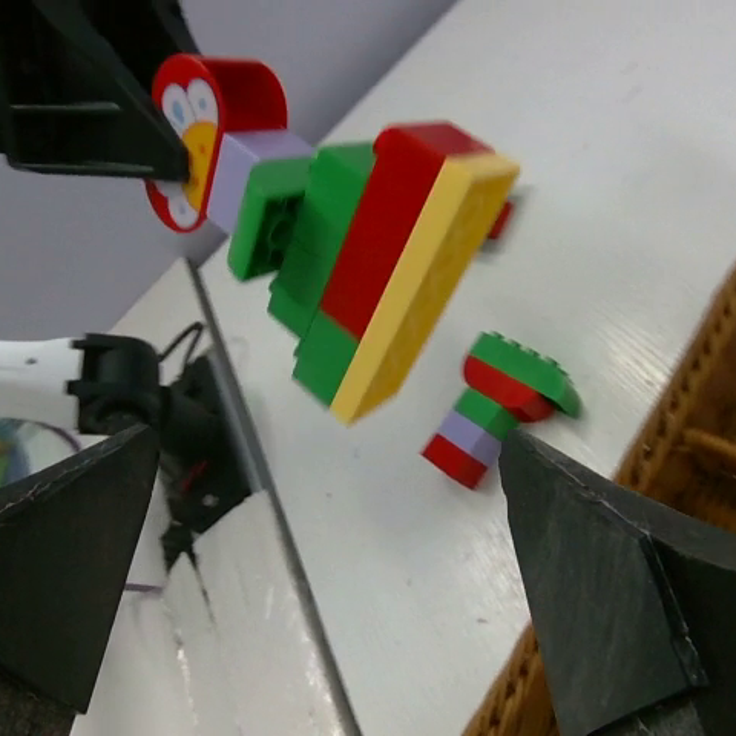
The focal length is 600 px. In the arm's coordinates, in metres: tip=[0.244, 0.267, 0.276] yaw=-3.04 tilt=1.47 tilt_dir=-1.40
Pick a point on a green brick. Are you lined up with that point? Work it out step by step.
Green brick: pixel (327, 348)
Where the gripper would land if lowered vertically: (625, 610)
Gap right in the image ≈ -0.018 m
Gap up in the image ≈ 0.046 m
Image right, in the arm's axes = (cos(yaw), sin(yaw)) = (cos(-3.04), sin(-3.04)) = (-0.995, -0.101)
Image up, in the arm's axes = (-sin(yaw), cos(yaw)) = (0.101, -0.995)
Move = gap right × image right + gap up × image up = -0.018 × (-0.995, -0.101) + 0.046 × (0.101, -0.995) = (0.023, -0.044) m
Target = tip + move = (0.244, 0.267) + (0.023, -0.044) = (0.267, 0.223) m
Distance to move = √(0.023² + (-0.044)²) = 0.050 m
Lined up (within 0.02 m)? 0.050 ≥ 0.02, so no
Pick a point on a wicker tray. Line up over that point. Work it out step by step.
Wicker tray: pixel (729, 448)
Where the gripper would land if lowered vertically: (625, 610)
Gap right in the image ≈ 0.075 m
Gap up in the image ≈ 0.050 m
Image right, in the arm's axes = (cos(yaw), sin(yaw)) = (cos(-3.04), sin(-3.04)) = (-0.995, -0.101)
Image up, in the arm's axes = (-sin(yaw), cos(yaw)) = (0.101, -0.995)
Move = gap right × image right + gap up × image up = 0.075 × (-0.995, -0.101) + 0.050 × (0.101, -0.995) = (-0.070, -0.057) m
Target = tip + move = (0.244, 0.267) + (-0.070, -0.057) = (0.174, 0.210) m
Distance to move = √((-0.070)² + (-0.057)²) = 0.090 m
Already lined up (within 0.02 m)? 0.090 ≥ 0.02, so no
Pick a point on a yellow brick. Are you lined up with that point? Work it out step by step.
Yellow brick: pixel (469, 190)
Where the gripper would land if lowered vertically: (625, 610)
Gap right in the image ≈ 0.047 m (as if seen from straight overhead; perspective puts the point's pixel left of the landing spot)
Gap up in the image ≈ 0.056 m
Image right, in the arm's axes = (cos(yaw), sin(yaw)) = (cos(-3.04), sin(-3.04)) = (-0.995, -0.101)
Image up, in the arm's axes = (-sin(yaw), cos(yaw)) = (0.101, -0.995)
Move = gap right × image right + gap up × image up = 0.047 × (-0.995, -0.101) + 0.056 × (0.101, -0.995) = (-0.041, -0.060) m
Target = tip + move = (0.244, 0.267) + (-0.041, -0.060) = (0.203, 0.207) m
Distance to move = √((-0.041)² + (-0.060)²) = 0.073 m
Lined up (within 0.02 m)? 0.073 ≥ 0.02, so no
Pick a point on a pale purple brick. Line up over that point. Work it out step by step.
Pale purple brick: pixel (241, 149)
Where the gripper would land if lowered vertically: (625, 610)
Gap right in the image ≈ -0.019 m
Gap up in the image ≈ 0.100 m
Image right, in the arm's axes = (cos(yaw), sin(yaw)) = (cos(-3.04), sin(-3.04)) = (-0.995, -0.101)
Image up, in the arm's axes = (-sin(yaw), cos(yaw)) = (0.101, -0.995)
Move = gap right × image right + gap up × image up = -0.019 × (-0.995, -0.101) + 0.100 × (0.101, -0.995) = (0.029, -0.098) m
Target = tip + move = (0.244, 0.267) + (0.029, -0.098) = (0.273, 0.169) m
Distance to move = √(0.029² + (-0.098)²) = 0.102 m
Already lined up (within 0.02 m)? 0.102 ≥ 0.02, so no
